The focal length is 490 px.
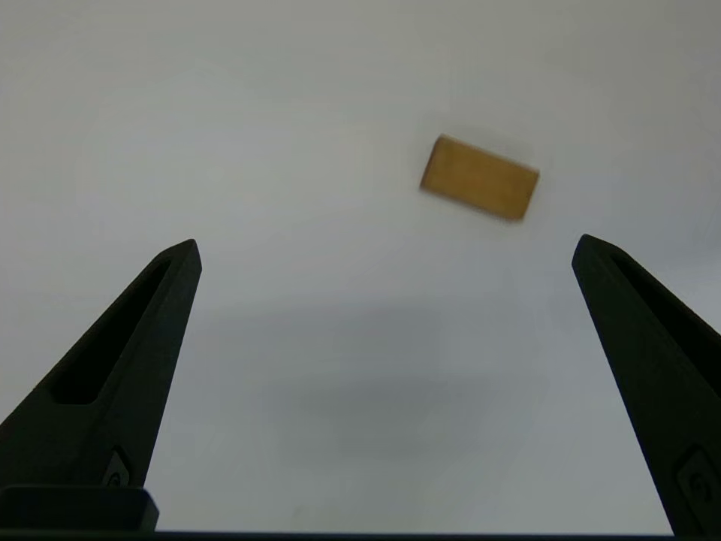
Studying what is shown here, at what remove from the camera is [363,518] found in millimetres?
319

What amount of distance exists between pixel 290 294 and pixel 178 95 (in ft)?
0.502

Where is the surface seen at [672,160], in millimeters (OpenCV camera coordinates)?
(208, -73, 330)

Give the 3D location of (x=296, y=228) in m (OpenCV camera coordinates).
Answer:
(-0.043, -0.028, 0.322)

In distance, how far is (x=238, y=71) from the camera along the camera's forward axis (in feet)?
1.053

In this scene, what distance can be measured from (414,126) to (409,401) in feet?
0.599

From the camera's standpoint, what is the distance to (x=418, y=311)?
324 millimetres

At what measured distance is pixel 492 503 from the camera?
1.056 feet

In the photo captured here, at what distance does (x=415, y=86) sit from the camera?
32.5 cm

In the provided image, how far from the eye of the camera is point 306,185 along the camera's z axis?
0.322 metres

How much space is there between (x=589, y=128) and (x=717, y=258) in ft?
0.396

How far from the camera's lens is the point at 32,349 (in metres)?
0.314

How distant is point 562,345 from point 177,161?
11.17 inches

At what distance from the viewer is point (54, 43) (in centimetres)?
31.6

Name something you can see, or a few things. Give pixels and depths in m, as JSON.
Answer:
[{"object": "brown slab", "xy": [480, 177], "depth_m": 0.305}]
